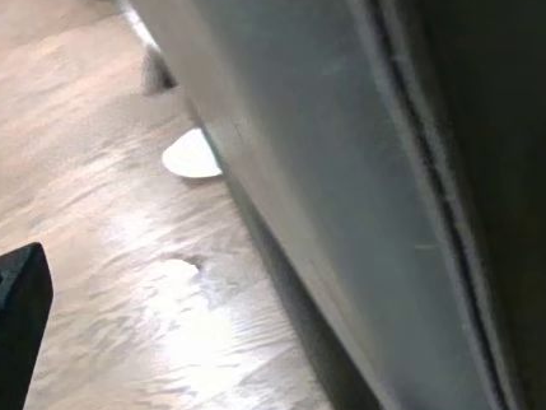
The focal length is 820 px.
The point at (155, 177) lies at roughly 51.8 in from the camera.
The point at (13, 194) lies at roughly 56.9 in from the camera.
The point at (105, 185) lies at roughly 53.5 in from the camera.
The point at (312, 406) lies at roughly 35.9 in from the camera.
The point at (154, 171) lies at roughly 52.3 in from the camera.
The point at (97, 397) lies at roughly 40.5 in from the camera.
